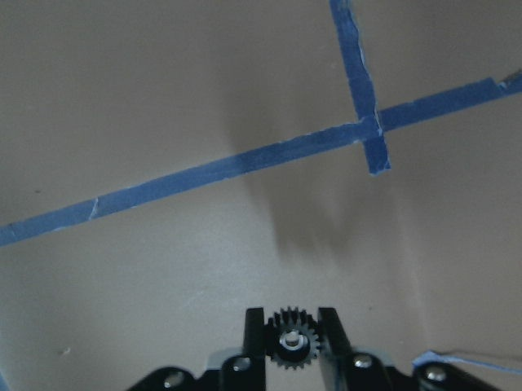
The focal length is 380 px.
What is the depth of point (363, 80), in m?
0.166
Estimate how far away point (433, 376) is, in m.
0.103
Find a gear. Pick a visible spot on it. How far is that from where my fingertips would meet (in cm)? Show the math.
Where the fingertips would meet: at (290, 331), depth ~ 16.0 cm
Gear: at (292, 338), depth ~ 15.7 cm
Ahead = object depth - fingertip depth = 15.7 - 16.0 = -0.3 cm
Right of the fingertips ~ 0.1 cm
Down from the fingertips ~ 0.2 cm
Straight-line distance = sqrt(ahead**2 + right**2 + down**2) = sqrt((-0.3)**2 + 0.1**2 + 0.2**2) = 0.4 cm
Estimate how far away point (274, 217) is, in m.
0.185
